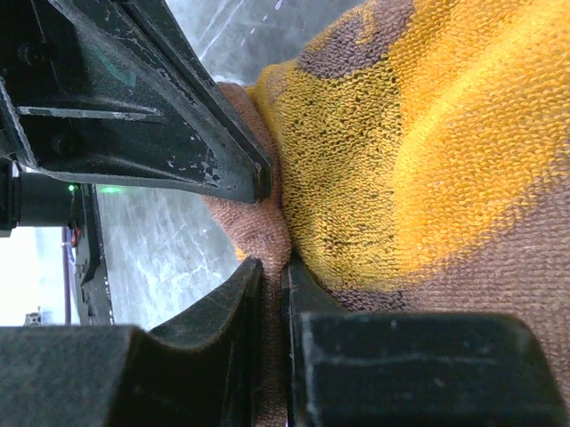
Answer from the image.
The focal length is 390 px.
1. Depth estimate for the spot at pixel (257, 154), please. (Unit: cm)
11.8 centimetres
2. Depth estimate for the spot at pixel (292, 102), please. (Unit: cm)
12.6 centimetres
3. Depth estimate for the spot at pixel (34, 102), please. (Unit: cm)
12.4 centimetres
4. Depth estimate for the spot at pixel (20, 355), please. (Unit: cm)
3.3 centimetres
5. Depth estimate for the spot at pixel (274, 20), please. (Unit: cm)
17.5 centimetres
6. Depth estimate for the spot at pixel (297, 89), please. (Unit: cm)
12.4 centimetres
